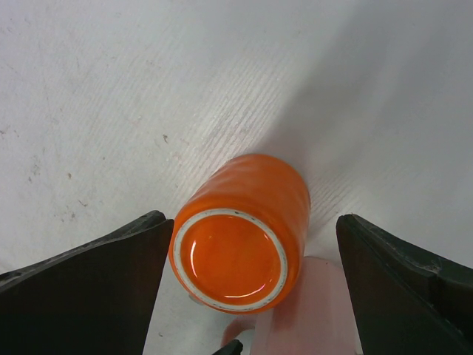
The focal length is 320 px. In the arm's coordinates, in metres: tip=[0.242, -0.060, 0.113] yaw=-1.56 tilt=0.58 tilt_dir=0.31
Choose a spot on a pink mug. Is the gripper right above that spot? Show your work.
Pink mug: pixel (307, 325)
Spot straight below the gripper: (272, 175)
Offset right in the image ≈ 0.028 m
Offset up in the image ≈ -0.098 m
Image right, in the arm's axes = (cos(yaw), sin(yaw)) = (cos(-1.56), sin(-1.56)) = (0.011, -1.000)
Image up, in the arm's axes = (-sin(yaw), cos(yaw)) = (1.000, 0.011)
Move = offset right × image right + offset up × image up = 0.028 × (0.011, -1.000) + (-0.098) × (1.000, 0.011) = (-0.098, -0.029) m
Target = tip + move = (0.242, -0.060) + (-0.098, -0.029) = (0.144, -0.089) m
Distance to move = √((-0.098)² + (-0.029)²) = 0.102 m
Lined up (within 0.02 m)? 0.102 ≥ 0.02, so no
